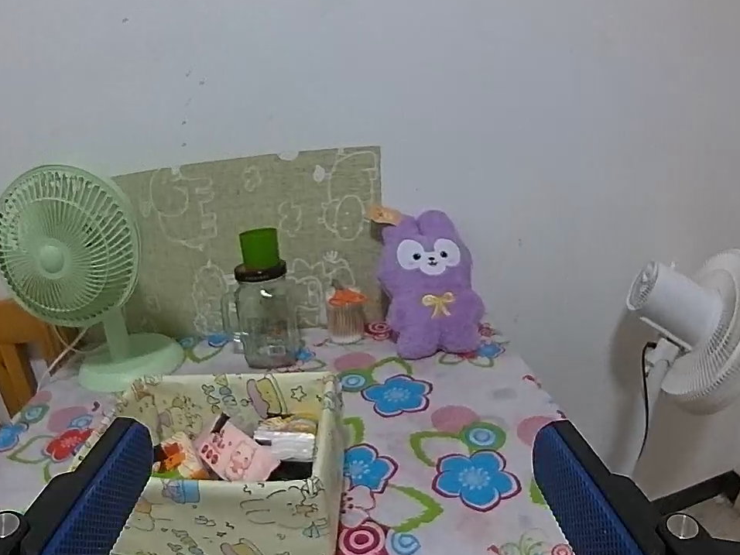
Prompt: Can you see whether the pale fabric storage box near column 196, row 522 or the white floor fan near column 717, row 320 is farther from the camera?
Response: The white floor fan.

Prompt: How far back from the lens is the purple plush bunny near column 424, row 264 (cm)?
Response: Approximately 65.2cm.

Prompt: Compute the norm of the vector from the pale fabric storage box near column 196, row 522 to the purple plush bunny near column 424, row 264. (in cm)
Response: Approximately 46.2cm.

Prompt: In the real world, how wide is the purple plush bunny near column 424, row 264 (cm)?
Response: Approximately 11.7cm.

